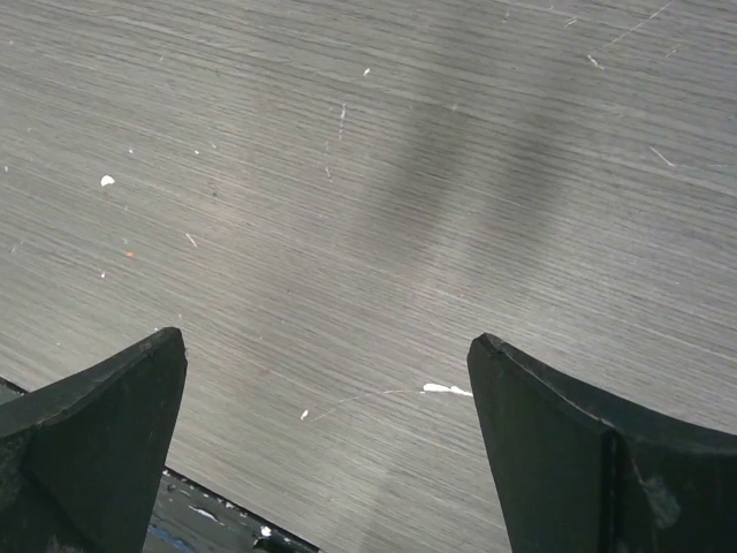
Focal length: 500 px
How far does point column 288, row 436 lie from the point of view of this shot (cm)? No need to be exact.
Approx. 31 cm
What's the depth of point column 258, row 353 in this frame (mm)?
Approx. 296 mm
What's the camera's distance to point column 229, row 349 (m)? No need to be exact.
Approx. 0.30 m
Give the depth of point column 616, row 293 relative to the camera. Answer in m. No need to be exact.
Approx. 0.23 m
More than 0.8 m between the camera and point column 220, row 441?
No
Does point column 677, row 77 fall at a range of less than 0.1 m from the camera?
No
